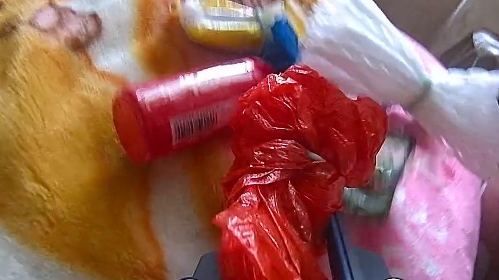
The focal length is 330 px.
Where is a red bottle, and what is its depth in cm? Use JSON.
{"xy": [177, 115], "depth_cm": 13.2}
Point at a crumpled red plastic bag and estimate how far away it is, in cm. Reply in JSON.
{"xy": [288, 194], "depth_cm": 10.5}
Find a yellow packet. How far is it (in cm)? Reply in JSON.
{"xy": [219, 20], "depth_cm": 20.5}
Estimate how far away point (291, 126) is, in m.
0.115
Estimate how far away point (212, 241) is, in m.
0.139
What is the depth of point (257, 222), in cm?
9.0
